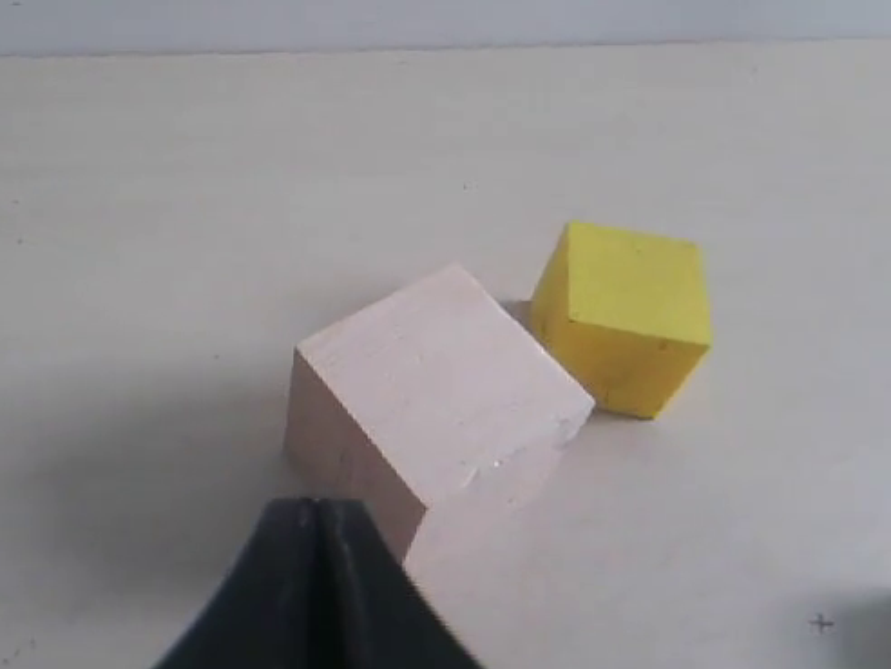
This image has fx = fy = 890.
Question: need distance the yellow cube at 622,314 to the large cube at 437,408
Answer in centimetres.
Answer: Around 11.2cm

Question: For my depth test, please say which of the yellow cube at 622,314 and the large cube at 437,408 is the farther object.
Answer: The yellow cube

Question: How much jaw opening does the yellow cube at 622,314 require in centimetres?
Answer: Around 8.6cm

